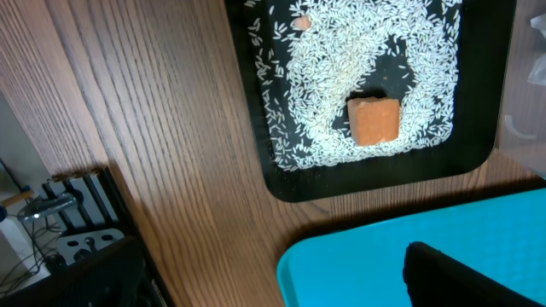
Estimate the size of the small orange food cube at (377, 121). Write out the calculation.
Physical size ≈ 3.9 cm
Edges: (349, 121), (398, 121)
Size in the image = 398 - 349 = 49 px
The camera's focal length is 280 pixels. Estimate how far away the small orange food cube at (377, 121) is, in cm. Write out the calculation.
Depth = focal length * physical size / size in the image = 280 * 3.9 / 49 = 22.3 cm
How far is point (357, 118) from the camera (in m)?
0.23
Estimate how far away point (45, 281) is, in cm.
6.2
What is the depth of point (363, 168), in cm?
26.2
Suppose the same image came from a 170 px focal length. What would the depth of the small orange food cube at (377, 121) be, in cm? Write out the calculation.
Depth = focal length * physical size / size in the image = 170 * 3.9 / 49 = 13.5 cm
